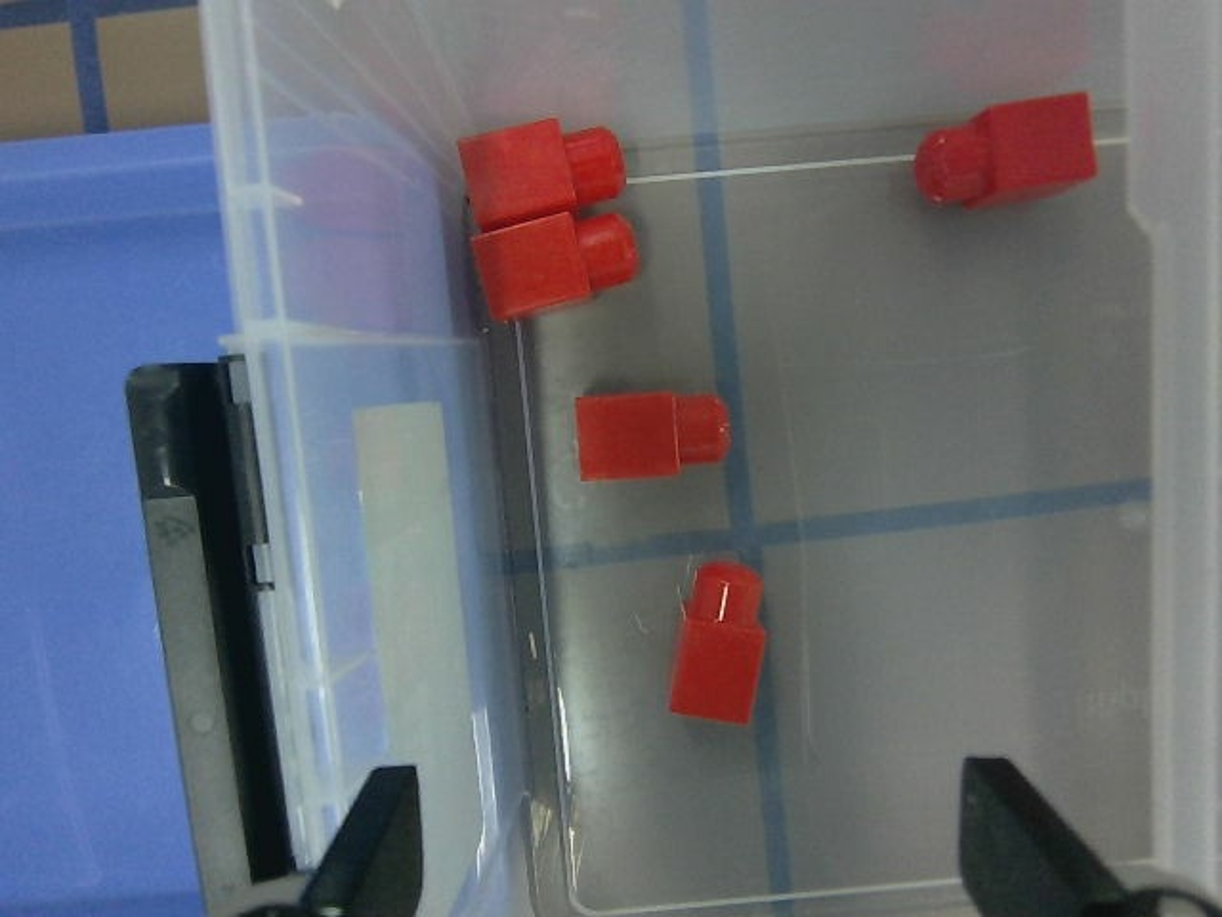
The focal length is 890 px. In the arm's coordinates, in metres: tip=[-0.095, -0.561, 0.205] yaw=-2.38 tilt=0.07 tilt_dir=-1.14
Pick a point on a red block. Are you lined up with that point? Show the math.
Red block: pixel (1024, 151)
Where the gripper would land: (640, 576)
Offset right in the image: about 0.139 m
Offset up in the image: about 0.159 m
Image right, in the arm's axes = (cos(yaw), sin(yaw)) = (cos(-2.38), sin(-2.38)) = (-0.724, -0.690)
Image up, in the arm's axes = (-sin(yaw), cos(yaw)) = (0.690, -0.724)
Move = offset right * image right + offset up * image up = 0.139 * (-0.724, -0.690) + 0.159 * (0.690, -0.724) = (0.009, -0.211) m
Target = tip + move = (-0.095, -0.561) + (0.009, -0.211) = (-0.086, -0.772) m
Length of the move = sqrt(0.009^2 + (-0.211)^2) = 0.211 m
Lined up (within 0.02 m)? 0.211 >= 0.02, so no
